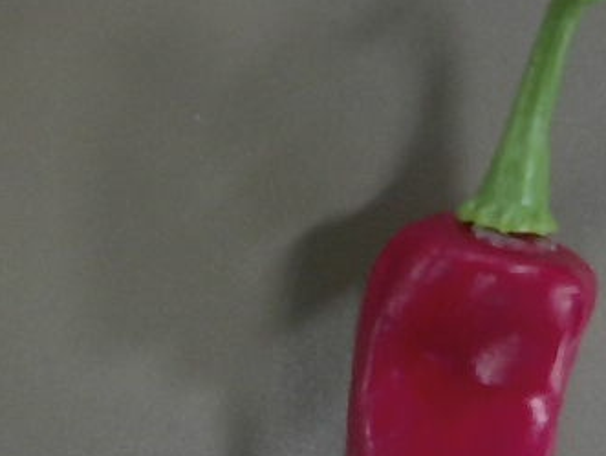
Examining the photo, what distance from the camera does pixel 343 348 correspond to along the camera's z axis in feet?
0.60

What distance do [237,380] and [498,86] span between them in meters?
0.08

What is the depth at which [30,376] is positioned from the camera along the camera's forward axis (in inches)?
7.39

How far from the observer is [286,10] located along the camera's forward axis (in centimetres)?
17.1

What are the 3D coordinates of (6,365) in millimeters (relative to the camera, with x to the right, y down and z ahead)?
(-61, 28, 188)

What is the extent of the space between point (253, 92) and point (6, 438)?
8.9cm

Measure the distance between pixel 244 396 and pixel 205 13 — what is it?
8.0 cm

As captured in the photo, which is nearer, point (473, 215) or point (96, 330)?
point (473, 215)

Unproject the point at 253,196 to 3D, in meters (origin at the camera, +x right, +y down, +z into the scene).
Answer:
(-0.010, -0.007, 0.178)

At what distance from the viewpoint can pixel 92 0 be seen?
17.4cm

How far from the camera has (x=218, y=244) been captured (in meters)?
0.18

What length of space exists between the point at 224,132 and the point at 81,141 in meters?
0.03

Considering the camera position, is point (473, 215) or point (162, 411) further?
point (162, 411)

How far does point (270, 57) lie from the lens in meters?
0.17

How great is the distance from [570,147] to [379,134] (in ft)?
0.13

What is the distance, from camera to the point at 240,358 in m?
0.18

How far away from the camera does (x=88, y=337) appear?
18.5cm

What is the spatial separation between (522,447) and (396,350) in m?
0.03

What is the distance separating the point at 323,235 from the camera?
178 mm

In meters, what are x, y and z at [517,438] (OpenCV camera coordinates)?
(0.037, 0.036, 0.147)
